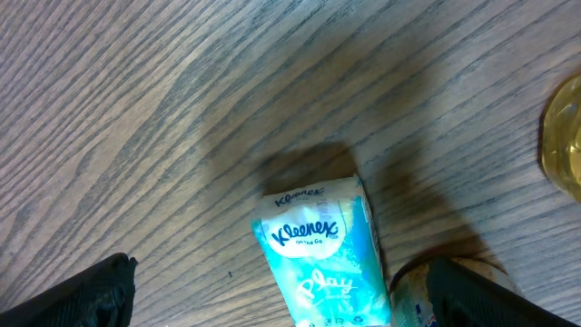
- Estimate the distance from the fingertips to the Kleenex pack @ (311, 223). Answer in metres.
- The gap is 0.036m.
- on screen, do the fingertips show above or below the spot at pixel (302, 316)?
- The fingertips appear above the spot at pixel (302, 316) in the image.
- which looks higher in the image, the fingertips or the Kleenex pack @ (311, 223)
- In the image, the Kleenex pack @ (311, 223) appears higher than the fingertips.
